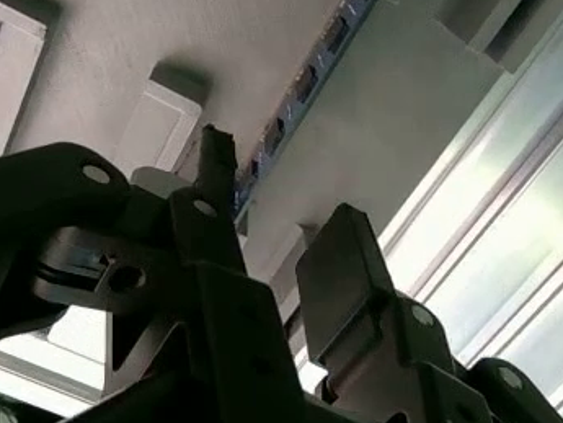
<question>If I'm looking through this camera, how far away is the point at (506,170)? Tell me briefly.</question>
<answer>Measured from the camera, the point at (506,170) is 21.6 cm away.</answer>
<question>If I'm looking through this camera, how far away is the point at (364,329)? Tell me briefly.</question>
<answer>Measured from the camera, the point at (364,329) is 12.7 cm away.</answer>
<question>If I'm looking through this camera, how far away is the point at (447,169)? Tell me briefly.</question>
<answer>Measured from the camera, the point at (447,169) is 21.6 cm away.</answer>
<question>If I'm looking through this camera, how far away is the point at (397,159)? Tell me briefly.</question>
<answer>Measured from the camera, the point at (397,159) is 20.7 cm away.</answer>
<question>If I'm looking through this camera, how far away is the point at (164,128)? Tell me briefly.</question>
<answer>Measured from the camera, the point at (164,128) is 18.8 cm away.</answer>
